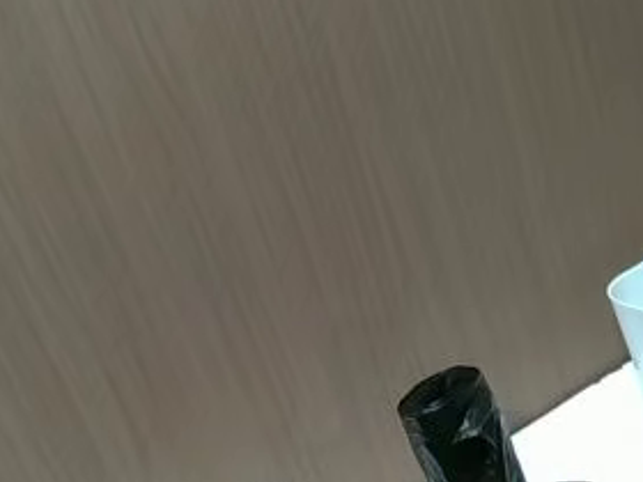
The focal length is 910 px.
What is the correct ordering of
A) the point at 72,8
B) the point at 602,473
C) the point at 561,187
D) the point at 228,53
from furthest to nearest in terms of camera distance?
1. the point at 561,187
2. the point at 602,473
3. the point at 228,53
4. the point at 72,8

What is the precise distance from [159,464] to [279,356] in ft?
0.319

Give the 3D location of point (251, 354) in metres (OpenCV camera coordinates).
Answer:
(-0.043, 0.070, 0.562)

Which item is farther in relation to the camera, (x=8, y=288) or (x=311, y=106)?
(x=311, y=106)

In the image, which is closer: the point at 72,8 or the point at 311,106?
the point at 72,8

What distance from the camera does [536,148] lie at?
634 millimetres

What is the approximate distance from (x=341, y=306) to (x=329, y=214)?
0.061 metres

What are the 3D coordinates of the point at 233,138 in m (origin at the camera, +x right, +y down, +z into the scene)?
(-0.052, -0.061, 0.539)

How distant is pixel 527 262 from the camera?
2.116 feet

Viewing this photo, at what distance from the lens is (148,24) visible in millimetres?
509

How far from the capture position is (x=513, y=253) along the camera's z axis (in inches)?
25.11

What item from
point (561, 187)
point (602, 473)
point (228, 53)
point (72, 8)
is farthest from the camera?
point (561, 187)

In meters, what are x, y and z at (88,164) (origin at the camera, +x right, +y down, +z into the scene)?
(-0.130, -0.043, 0.505)

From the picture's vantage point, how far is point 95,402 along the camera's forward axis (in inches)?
20.63

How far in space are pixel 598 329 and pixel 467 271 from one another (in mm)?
132

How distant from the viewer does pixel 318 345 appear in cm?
58.2

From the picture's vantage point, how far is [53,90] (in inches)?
19.38

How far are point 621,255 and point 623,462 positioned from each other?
0.543ft

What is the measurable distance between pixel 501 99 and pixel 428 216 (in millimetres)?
96

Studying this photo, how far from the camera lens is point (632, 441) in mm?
605

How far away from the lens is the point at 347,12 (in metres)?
0.559

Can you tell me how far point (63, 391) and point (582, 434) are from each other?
35.1cm

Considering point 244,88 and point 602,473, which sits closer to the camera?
point 244,88
